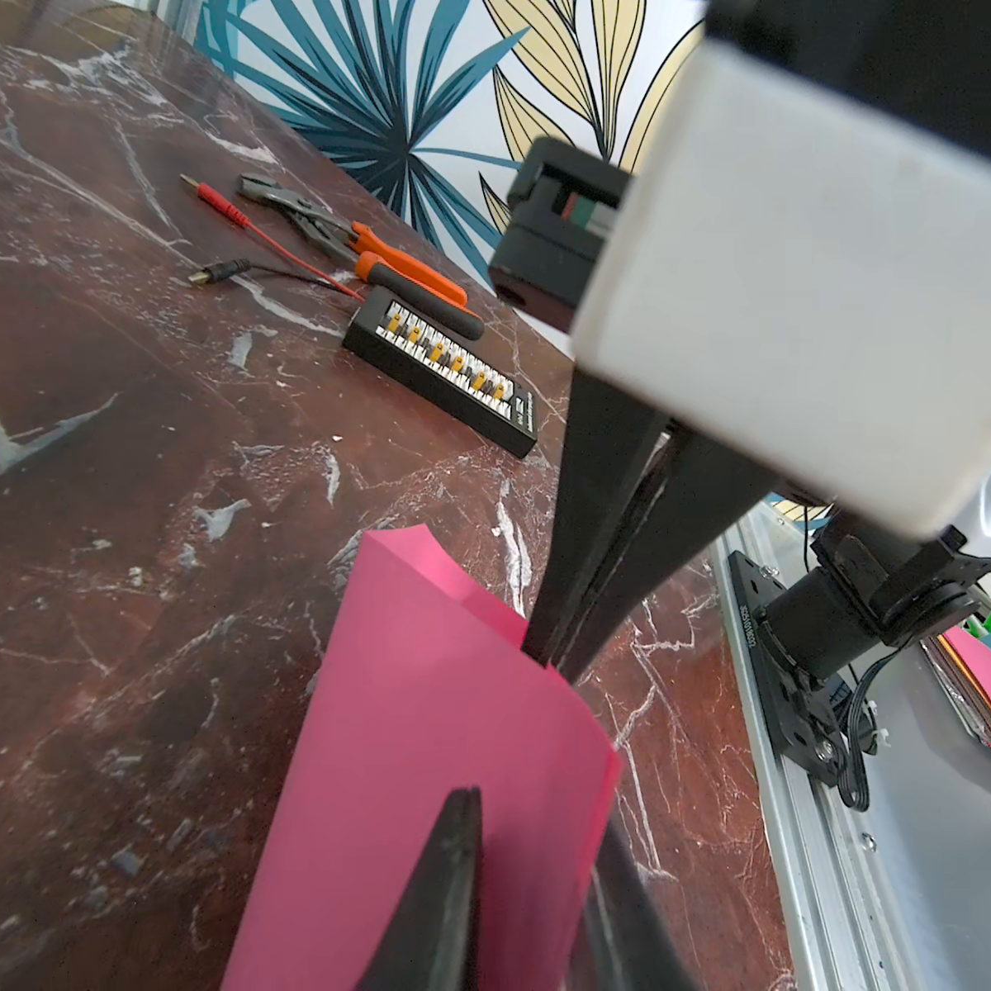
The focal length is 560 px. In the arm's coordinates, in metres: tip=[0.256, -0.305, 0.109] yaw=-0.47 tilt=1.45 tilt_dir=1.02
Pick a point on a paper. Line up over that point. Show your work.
Paper: pixel (413, 729)
Spot straight below the gripper: (520, 806)
Offset right in the picture ~ -0.013 m
Offset up in the picture ~ 0.020 m
Picture right, in the arm's axes = (cos(yaw), sin(yaw)) = (cos(-0.47), sin(-0.47)) = (0.892, -0.453)
Picture up, in the arm's axes = (-sin(yaw), cos(yaw)) = (0.453, 0.892)
Move = offset right * picture right + offset up * picture up = -0.013 * (0.892, -0.453) + 0.020 * (0.453, 0.892) = (-0.003, 0.024) m
Target = tip + move = (0.256, -0.305) + (-0.003, 0.024) = (0.253, -0.281) m
Length of the move = sqrt((-0.003)**2 + 0.024**2) = 0.024 m
Lined up already (within 0.02 m)? 0.024 >= 0.02, so no
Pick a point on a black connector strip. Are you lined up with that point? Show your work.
Black connector strip: pixel (447, 369)
Spot straight below the gripper: (520, 806)
Offset right in the picture ~ -0.006 m
Offset up in the picture ~ 0.311 m
Picture right, in the arm's axes = (cos(yaw), sin(yaw)) = (cos(-0.47), sin(-0.47)) = (0.892, -0.453)
Picture up, in the arm's axes = (-sin(yaw), cos(yaw)) = (0.453, 0.892)
Move = offset right * picture right + offset up * picture up = -0.006 * (0.892, -0.453) + 0.311 * (0.453, 0.892) = (0.136, 0.280) m
Target = tip + move = (0.256, -0.305) + (0.136, 0.280) = (0.392, -0.025) m
Length of the move = sqrt(0.136**2 + 0.280**2) = 0.311 m
Lined up (within 0.02 m)? 0.311 >= 0.02, so no
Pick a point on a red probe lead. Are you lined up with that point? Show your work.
Red probe lead: pixel (216, 201)
Spot straight below the gripper: (520, 806)
Offset right in the picture ~ -0.183 m
Offset up in the picture ~ 0.359 m
Picture right, in the arm's axes = (cos(yaw), sin(yaw)) = (cos(-0.47), sin(-0.47)) = (0.892, -0.453)
Picture up, in the arm's axes = (-sin(yaw), cos(yaw)) = (0.453, 0.892)
Move = offset right * picture right + offset up * picture up = -0.183 * (0.892, -0.453) + 0.359 * (0.453, 0.892) = (-0.001, 0.403) m
Target = tip + move = (0.256, -0.305) + (-0.001, 0.403) = (0.255, 0.098) m
Length of the move = sqrt((-0.001)**2 + 0.403**2) = 0.403 m
Lined up (within 0.02 m)? 0.403 >= 0.02, so no
